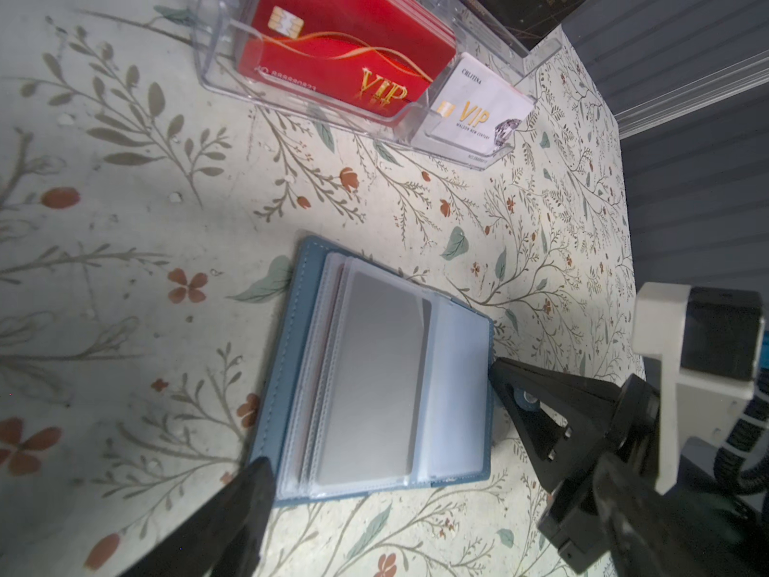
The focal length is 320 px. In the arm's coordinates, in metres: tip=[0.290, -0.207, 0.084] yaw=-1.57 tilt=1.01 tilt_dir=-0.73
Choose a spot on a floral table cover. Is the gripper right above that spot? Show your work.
Floral table cover: at (152, 193)
Where the gripper would land: (317, 442)
Gap right in the image: about -0.065 m
Gap up in the image: about 0.085 m
Image right, in the arm's axes = (cos(yaw), sin(yaw)) = (cos(-1.57), sin(-1.57)) = (0.001, -1.000)
Image up, in the arm's axes = (-sin(yaw), cos(yaw)) = (1.000, 0.001)
Move = gap right * image right + gap up * image up = -0.065 * (0.001, -1.000) + 0.085 * (1.000, 0.001) = (0.085, 0.065) m
Target = tip + move = (0.290, -0.207) + (0.085, 0.065) = (0.375, -0.142) m
Length of the move = sqrt(0.085^2 + 0.065^2) = 0.107 m
Lined up (within 0.02 m)? 0.107 >= 0.02, so no
